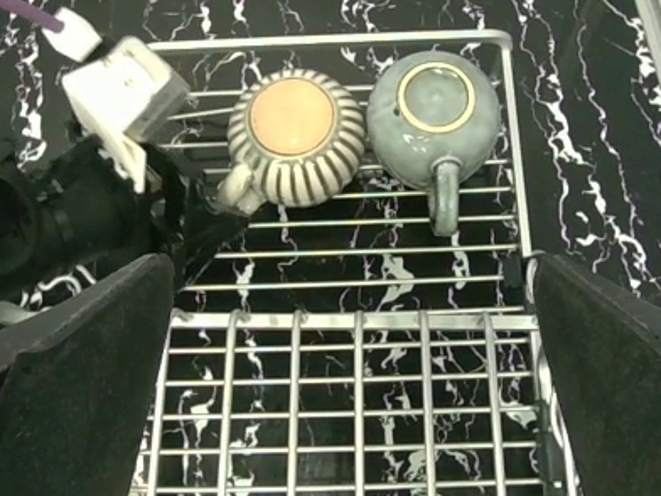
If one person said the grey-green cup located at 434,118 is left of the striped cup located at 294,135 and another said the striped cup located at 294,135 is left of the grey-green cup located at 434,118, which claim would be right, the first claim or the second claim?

the second claim

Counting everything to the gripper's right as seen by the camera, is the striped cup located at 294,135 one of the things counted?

no

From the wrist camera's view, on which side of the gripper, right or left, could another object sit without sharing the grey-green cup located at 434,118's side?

left

